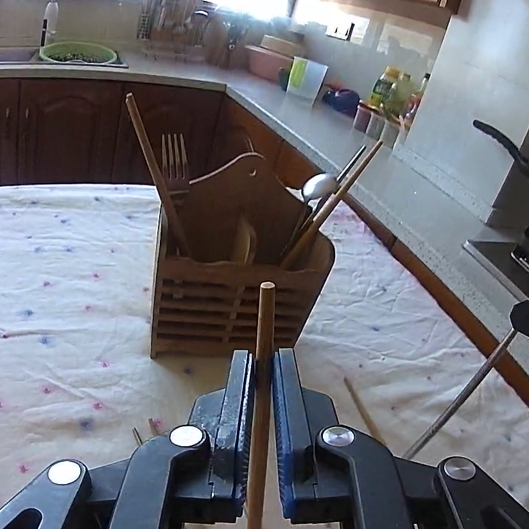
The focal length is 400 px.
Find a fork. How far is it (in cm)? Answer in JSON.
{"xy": [175, 159], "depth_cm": 32.7}
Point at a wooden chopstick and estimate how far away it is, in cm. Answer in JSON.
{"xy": [175, 226], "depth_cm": 30.7}
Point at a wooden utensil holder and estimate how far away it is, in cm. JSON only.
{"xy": [204, 304], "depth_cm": 33.4}
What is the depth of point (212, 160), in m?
1.42
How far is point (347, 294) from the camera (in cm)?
53.3
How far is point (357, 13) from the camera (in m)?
1.45
